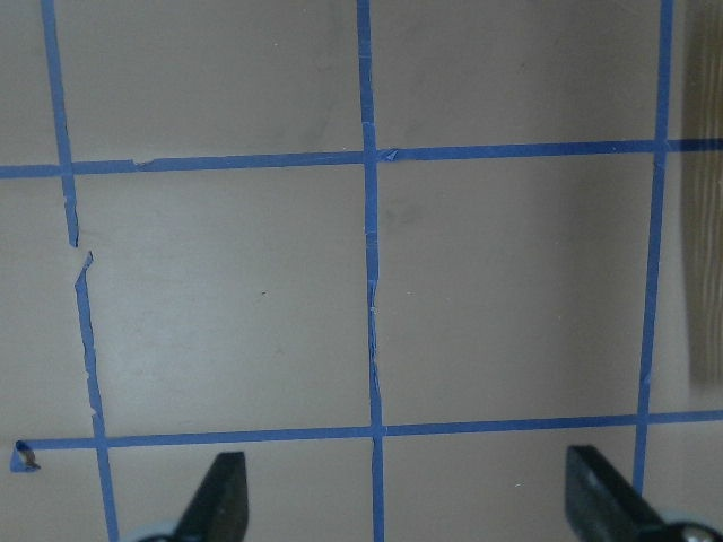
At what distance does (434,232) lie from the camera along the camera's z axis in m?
0.437

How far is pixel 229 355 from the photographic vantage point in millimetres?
452

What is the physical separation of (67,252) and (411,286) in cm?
28.8

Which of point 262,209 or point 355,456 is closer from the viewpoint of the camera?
point 262,209

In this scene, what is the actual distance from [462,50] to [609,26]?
0.117 m

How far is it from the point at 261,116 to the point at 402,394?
0.866 feet

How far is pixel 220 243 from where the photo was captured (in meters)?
0.434

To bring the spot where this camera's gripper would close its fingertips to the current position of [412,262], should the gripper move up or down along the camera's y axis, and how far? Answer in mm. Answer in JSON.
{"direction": "up", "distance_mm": 64}

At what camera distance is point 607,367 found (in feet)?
1.512

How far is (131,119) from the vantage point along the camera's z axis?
41.5cm

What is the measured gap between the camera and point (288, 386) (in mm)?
459

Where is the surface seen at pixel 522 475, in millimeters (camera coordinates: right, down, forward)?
(141, 191, 479)

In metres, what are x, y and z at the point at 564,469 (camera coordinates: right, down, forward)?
(0.180, 0.185, 0.478)

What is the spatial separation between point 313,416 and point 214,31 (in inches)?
12.96

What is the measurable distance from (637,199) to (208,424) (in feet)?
1.366

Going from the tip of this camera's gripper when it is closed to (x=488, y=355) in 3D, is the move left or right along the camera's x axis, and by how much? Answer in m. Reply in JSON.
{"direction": "right", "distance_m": 0.094}

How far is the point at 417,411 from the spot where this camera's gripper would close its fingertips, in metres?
0.315

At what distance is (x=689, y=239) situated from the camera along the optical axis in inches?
17.37

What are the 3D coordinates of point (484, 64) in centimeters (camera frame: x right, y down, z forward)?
(9.2, -16.1, 41.3)

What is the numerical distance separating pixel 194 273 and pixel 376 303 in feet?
0.509

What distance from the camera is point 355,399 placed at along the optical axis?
18.18 inches

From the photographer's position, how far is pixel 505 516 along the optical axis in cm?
48.6

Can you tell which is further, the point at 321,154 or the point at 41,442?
the point at 41,442

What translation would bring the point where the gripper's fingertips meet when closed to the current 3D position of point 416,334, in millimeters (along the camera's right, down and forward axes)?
(31, -2, 293)

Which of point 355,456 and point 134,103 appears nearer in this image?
point 134,103
